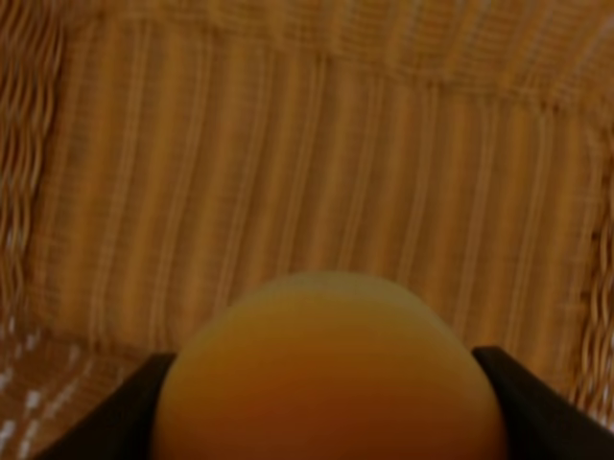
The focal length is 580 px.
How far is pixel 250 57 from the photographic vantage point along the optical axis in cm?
24.1

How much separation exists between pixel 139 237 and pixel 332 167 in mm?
85

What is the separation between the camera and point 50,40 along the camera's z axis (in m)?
0.21

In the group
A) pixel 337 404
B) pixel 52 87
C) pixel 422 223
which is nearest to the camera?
pixel 337 404

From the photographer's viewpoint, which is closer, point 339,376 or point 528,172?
point 339,376

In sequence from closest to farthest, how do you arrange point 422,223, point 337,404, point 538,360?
point 337,404, point 538,360, point 422,223

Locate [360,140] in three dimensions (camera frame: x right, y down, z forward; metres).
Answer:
(0.023, -0.040, 0.246)

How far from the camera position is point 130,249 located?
237 mm

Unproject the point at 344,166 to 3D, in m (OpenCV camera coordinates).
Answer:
(0.017, -0.029, 0.245)

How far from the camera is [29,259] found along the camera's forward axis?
230 mm

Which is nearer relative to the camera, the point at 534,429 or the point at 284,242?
the point at 534,429

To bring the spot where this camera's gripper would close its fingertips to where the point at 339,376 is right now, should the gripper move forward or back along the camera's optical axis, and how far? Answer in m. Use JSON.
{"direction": "back", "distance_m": 0.033}

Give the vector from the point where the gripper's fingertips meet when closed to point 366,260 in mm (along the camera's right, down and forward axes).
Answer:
(22, -20, 126)

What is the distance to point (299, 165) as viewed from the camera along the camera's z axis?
24.3cm

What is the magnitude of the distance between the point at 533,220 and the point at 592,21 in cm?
8.3

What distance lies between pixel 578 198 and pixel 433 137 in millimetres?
70

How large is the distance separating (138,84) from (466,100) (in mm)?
138

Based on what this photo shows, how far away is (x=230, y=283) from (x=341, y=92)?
0.09 metres

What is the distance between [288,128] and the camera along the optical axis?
0.24m

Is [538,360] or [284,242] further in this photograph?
[284,242]

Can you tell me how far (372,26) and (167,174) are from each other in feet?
0.33

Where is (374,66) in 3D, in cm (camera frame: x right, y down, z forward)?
(2.9, -7.1, 24.4)

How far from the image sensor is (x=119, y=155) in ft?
0.78

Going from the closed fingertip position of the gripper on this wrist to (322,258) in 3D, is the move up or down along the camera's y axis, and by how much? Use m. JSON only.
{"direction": "up", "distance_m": 0.021}

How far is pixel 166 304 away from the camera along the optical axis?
0.24 m

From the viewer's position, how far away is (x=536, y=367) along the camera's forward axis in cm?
11.2

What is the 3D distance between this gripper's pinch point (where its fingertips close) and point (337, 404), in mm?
35
